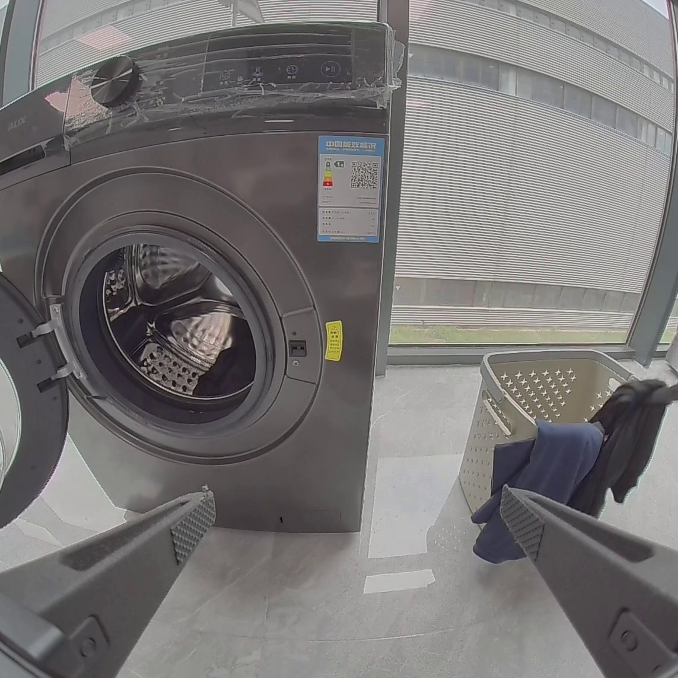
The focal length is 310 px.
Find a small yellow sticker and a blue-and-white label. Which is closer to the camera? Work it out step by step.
Small yellow sticker: pixel (335, 341), depth ~ 37.9 cm
Blue-and-white label: pixel (349, 187), depth ~ 29.8 cm
Comparison: 29.8 < 37.9
Answer: blue-and-white label
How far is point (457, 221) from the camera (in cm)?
106.7
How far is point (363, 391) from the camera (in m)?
0.418
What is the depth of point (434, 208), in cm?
103.9
